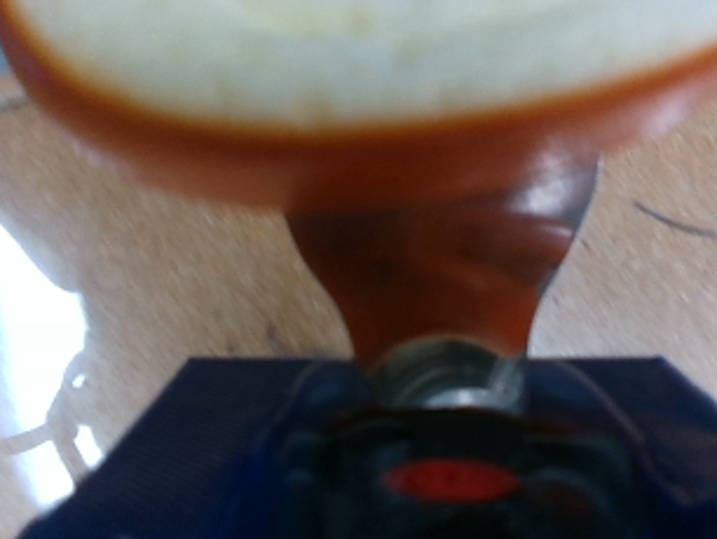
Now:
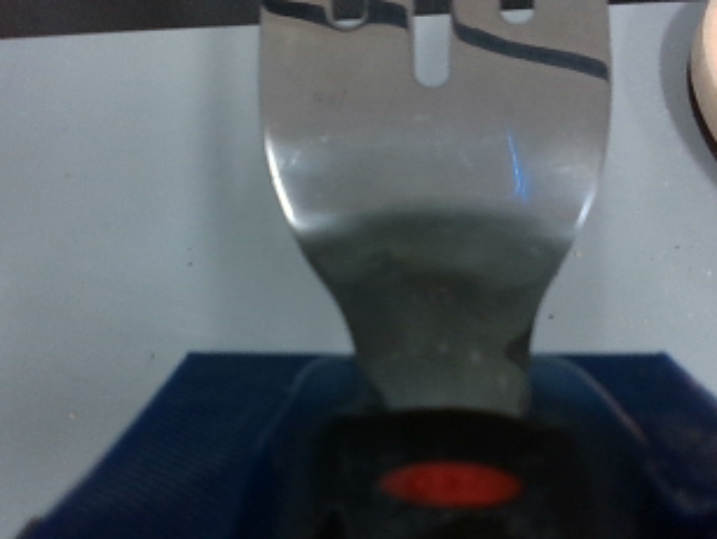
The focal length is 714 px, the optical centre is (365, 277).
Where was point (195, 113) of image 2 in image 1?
out of view
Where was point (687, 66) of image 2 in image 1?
out of view
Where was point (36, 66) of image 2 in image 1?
out of view
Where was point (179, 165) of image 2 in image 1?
out of view
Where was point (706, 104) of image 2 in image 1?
out of view
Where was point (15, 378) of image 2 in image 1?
out of view
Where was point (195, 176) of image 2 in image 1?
out of view
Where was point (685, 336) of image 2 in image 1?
out of view
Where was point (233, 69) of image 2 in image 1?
out of view
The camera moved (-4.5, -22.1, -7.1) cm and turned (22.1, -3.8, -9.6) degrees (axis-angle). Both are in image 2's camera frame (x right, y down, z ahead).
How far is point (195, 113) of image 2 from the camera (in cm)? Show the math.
Match in image 1: out of view, so can't triangulate
Estimated depth ~ 17.2 cm
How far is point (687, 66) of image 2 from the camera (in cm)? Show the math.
Match in image 1: out of view, so can't triangulate
Estimated depth ~ 18.3 cm
